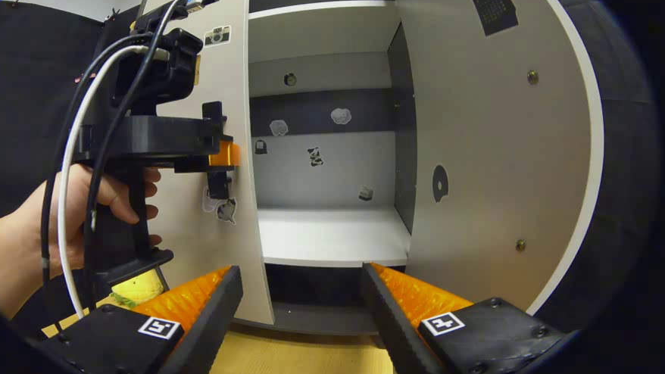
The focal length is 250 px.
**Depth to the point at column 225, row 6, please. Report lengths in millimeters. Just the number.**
242

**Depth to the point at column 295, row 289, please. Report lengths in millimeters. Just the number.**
532

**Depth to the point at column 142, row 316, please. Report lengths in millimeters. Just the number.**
66

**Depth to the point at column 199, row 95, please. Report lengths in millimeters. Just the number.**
283

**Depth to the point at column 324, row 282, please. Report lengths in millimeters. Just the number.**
565

